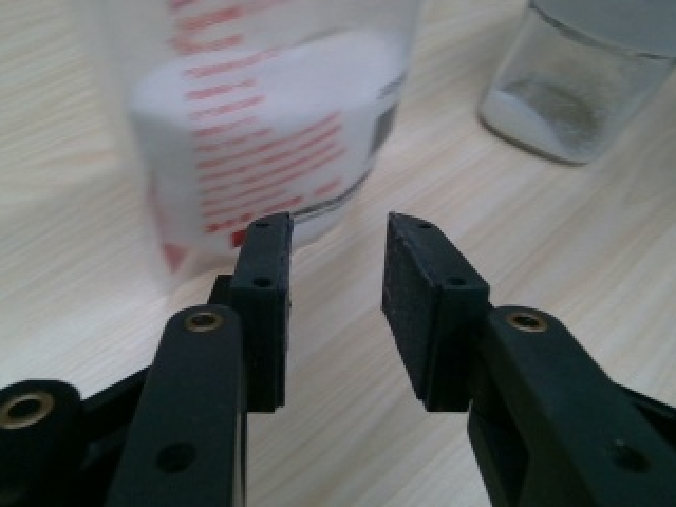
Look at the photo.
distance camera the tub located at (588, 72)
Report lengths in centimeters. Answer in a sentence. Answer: Measured from the camera, the tub located at (588, 72) is 22.0 centimeters away.
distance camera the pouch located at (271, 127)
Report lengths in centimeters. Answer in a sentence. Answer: Measured from the camera, the pouch located at (271, 127) is 13.1 centimeters away.
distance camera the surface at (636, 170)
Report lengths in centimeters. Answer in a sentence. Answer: Measured from the camera, the surface at (636, 170) is 26.7 centimeters away.
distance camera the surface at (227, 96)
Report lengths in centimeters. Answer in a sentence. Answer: Measured from the camera, the surface at (227, 96) is 11.4 centimeters away.
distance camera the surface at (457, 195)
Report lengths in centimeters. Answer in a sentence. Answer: Measured from the camera, the surface at (457, 195) is 23.4 centimeters away.
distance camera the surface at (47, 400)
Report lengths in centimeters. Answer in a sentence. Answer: Measured from the camera, the surface at (47, 400) is 5.8 centimeters away.
